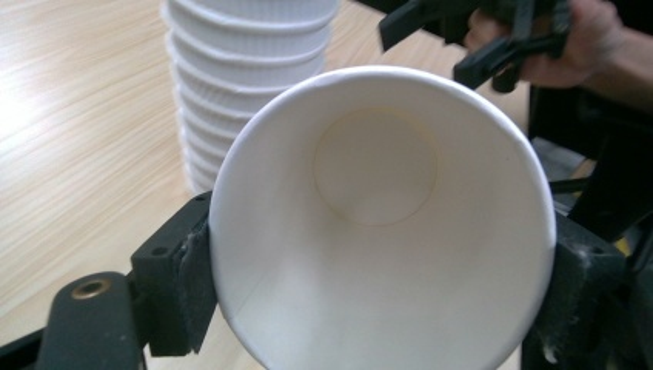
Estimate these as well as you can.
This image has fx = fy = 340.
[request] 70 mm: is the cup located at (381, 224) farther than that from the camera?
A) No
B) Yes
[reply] B
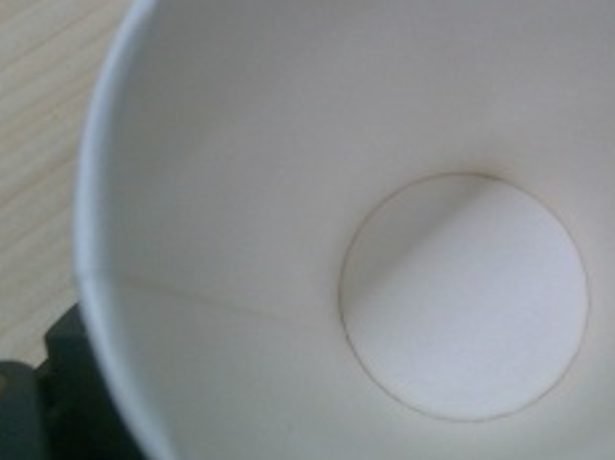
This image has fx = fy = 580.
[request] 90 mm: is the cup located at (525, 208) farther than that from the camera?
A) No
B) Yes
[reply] B
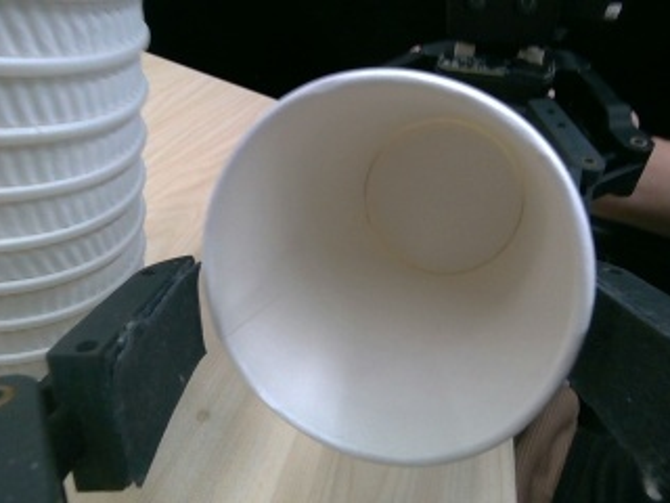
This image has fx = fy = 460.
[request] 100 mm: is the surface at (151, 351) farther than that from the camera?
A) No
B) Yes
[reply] A
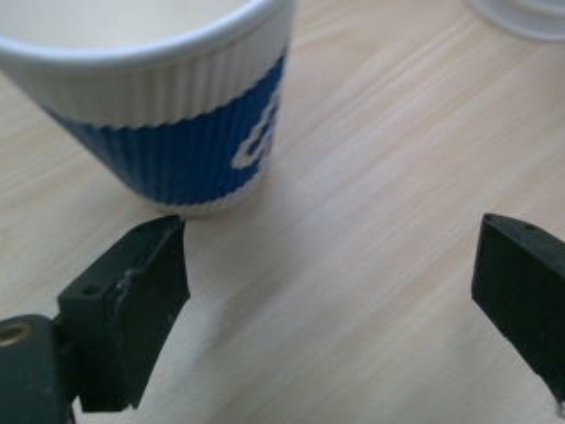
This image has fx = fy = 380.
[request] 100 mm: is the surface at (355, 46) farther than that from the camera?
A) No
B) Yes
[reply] B
